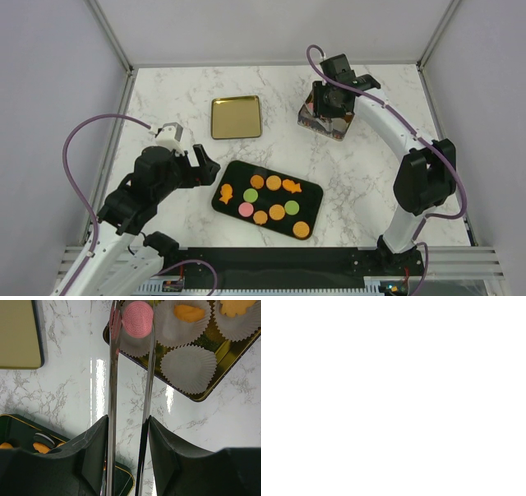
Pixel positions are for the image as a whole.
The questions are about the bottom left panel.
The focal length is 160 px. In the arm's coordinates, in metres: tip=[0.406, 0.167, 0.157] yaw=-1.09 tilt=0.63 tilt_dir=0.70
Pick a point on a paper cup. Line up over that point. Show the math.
Paper cup: pixel (130, 349)
Where the gripper would land: (140, 390)
Error right in the image ≈ -0.011 m
Error up in the image ≈ 0.068 m
Image right, in the arm's axes = (cos(yaw), sin(yaw)) = (cos(-1.09), sin(-1.09)) = (0.462, -0.887)
Image up, in the arm's axes = (-sin(yaw), cos(yaw)) = (0.887, 0.462)
Move = error right × image right + error up × image up = -0.011 × (0.462, -0.887) + 0.068 × (0.887, 0.462) = (0.055, 0.041) m
Goal = tip + move = (0.406, 0.167) + (0.055, 0.041) = (0.461, 0.208) m
Distance to move = √(0.055² + 0.041²) = 0.069 m
Lined up before moving (within 0.02 m)? 0.069 ≥ 0.02, so no
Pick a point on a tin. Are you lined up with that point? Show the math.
Tin: pixel (212, 387)
Where the gripper would land: (140, 390)
Error right in the image ≈ 0.105 m
Error up in the image ≈ 0.015 m
Image right, in the arm's axes = (cos(yaw), sin(yaw)) = (cos(-1.09), sin(-1.09)) = (0.462, -0.887)
Image up, in the arm's axes = (-sin(yaw), cos(yaw)) = (0.887, 0.462)
Move = error right × image right + error up × image up = 0.105 × (0.462, -0.887) + 0.015 × (0.887, 0.462) = (0.062, -0.086) m
Goal = tip + move = (0.406, 0.167) + (0.062, -0.086) = (0.468, 0.081) m
Distance to move = √(0.062² + (-0.086)²) = 0.106 m
Lined up (within 0.02 m)? 0.106 ≥ 0.02, so no
